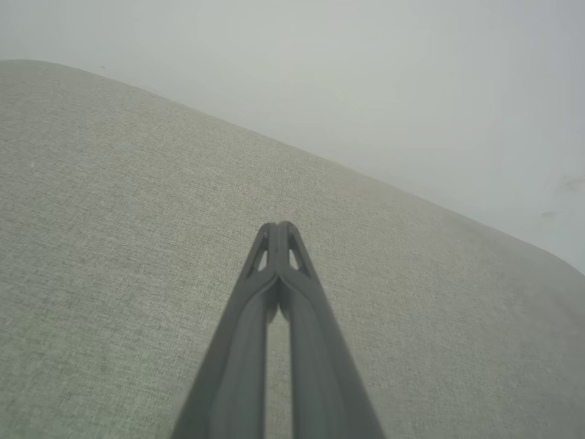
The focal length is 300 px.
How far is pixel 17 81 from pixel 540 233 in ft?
3.69

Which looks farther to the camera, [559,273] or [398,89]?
[398,89]

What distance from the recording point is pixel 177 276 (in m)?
0.21

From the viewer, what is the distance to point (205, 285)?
0.702 feet

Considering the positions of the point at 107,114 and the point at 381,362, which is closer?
the point at 381,362

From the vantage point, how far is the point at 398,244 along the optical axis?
34.6 cm

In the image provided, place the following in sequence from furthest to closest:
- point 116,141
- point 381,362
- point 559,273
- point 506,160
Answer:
point 506,160, point 559,273, point 116,141, point 381,362

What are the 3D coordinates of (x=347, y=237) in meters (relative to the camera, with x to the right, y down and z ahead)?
(0.058, 0.019, 0.318)

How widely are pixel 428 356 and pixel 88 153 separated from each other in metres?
0.34

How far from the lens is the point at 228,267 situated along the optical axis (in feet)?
0.76

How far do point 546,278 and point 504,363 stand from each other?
0.27m

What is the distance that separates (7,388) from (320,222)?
0.854 feet

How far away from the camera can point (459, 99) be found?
23.75 inches

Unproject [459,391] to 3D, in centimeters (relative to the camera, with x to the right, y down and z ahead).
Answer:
(13.1, 13.6, 23.4)

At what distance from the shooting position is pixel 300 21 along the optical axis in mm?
533

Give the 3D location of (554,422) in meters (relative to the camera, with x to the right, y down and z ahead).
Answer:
(0.229, 0.178, 0.251)

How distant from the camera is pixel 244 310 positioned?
7.1 cm

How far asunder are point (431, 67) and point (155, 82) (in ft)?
1.85

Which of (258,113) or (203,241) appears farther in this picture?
(258,113)

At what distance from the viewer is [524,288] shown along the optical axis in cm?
39.1

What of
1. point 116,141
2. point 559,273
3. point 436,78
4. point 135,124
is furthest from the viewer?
point 436,78

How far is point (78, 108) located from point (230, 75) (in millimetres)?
342

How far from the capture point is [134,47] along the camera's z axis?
0.57m
